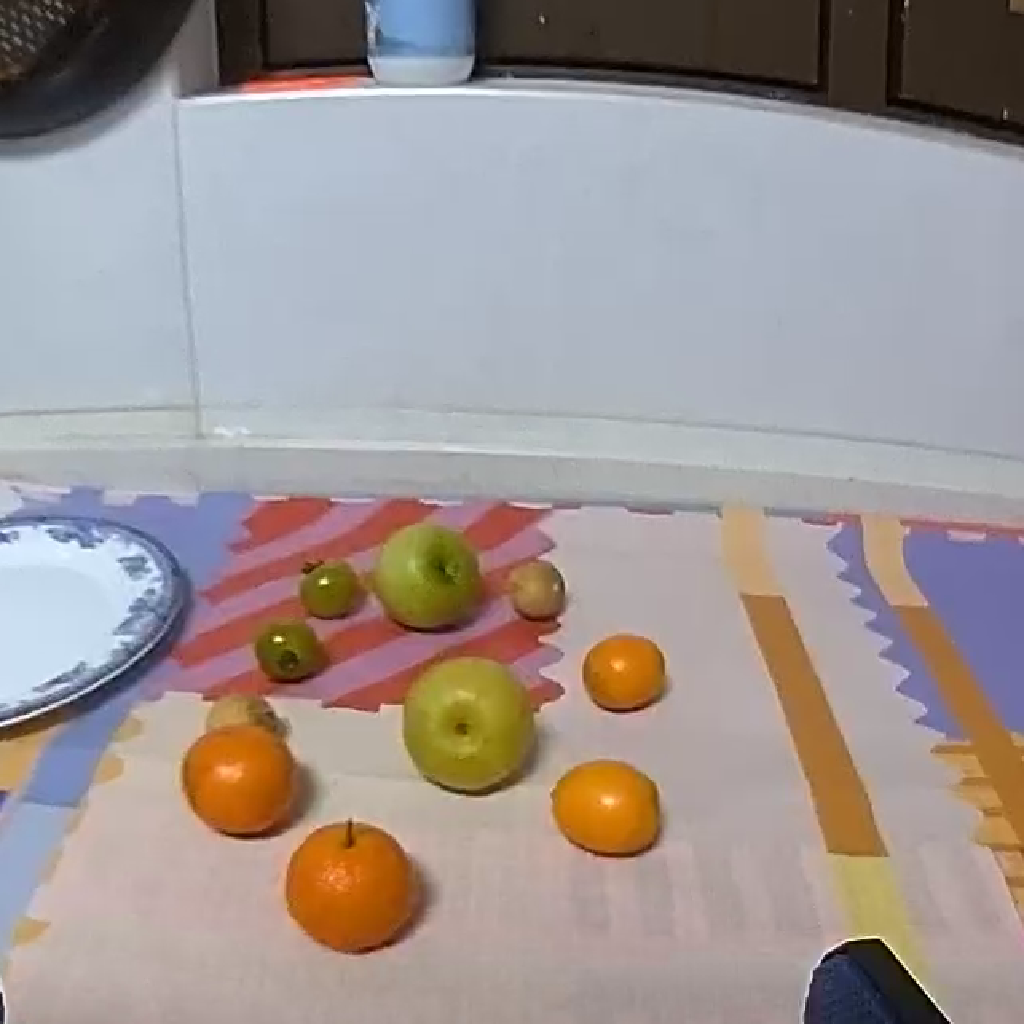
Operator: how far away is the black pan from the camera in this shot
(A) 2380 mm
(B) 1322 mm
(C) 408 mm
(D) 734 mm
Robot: (C) 408 mm
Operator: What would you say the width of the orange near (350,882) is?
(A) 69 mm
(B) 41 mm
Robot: (B) 41 mm
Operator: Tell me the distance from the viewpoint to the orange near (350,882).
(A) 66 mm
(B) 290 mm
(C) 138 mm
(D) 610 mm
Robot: (B) 290 mm
